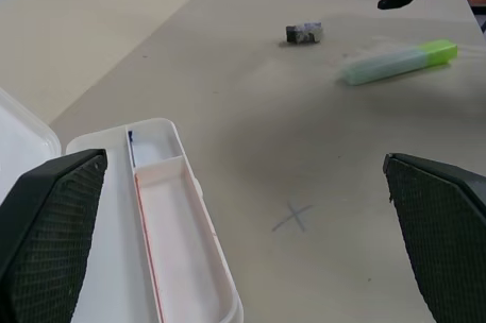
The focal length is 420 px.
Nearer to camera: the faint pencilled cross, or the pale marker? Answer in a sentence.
Out of the faint pencilled cross and the pale marker, closest to the camera is the faint pencilled cross.
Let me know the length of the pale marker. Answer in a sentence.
The length of the pale marker is about 0.111 m.
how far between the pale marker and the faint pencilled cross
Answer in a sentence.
A string stretched from the pale marker to the faint pencilled cross would measure 0.216 m.
